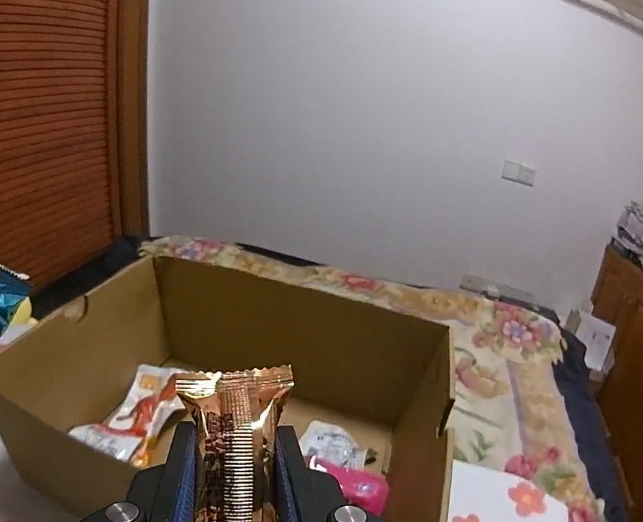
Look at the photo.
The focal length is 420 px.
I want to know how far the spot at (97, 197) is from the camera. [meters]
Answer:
1.125
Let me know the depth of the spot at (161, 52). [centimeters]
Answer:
197.7
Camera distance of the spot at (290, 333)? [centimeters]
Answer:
39.3
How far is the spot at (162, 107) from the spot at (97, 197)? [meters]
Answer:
1.197
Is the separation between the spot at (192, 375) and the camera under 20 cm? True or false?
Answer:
True
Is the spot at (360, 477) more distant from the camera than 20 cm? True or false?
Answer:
True
